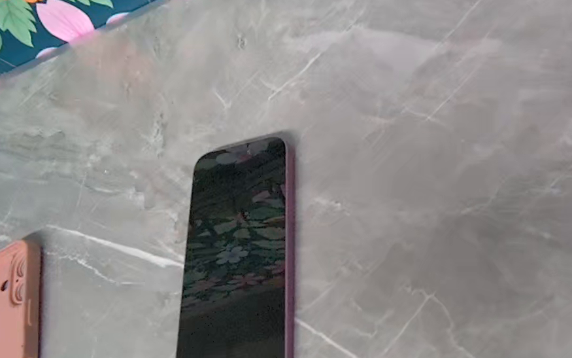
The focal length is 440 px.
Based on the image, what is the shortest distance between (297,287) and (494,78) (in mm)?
169

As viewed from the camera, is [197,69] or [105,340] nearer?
[105,340]

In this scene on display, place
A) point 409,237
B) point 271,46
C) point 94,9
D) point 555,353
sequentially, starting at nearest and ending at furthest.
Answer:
point 555,353 → point 409,237 → point 271,46 → point 94,9

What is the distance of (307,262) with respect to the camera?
10.40 inches

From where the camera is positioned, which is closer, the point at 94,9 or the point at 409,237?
the point at 409,237

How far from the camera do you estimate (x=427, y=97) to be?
268 mm

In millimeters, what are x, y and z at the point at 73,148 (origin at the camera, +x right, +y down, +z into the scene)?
(-166, -22, 406)

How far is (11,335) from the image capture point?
1.146 feet

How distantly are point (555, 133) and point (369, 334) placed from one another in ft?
0.488

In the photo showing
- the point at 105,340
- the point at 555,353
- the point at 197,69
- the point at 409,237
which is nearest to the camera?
the point at 555,353

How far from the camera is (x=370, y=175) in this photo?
0.265 meters

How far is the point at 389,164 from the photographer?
0.263 m

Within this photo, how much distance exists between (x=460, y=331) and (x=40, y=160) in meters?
0.365

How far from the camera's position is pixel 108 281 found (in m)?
0.330

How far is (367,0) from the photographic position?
0.328m

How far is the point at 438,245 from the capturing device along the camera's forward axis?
0.763 feet

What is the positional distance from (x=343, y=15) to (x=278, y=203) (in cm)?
14.7

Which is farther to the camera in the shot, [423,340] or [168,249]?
[168,249]

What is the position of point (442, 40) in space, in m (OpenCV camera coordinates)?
(0.107, -0.087, 0.281)

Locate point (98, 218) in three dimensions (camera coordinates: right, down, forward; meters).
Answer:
(-0.131, 0.029, 0.359)

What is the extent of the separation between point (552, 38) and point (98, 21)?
421 mm

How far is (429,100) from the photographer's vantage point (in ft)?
0.876

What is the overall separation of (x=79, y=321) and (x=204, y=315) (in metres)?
0.105
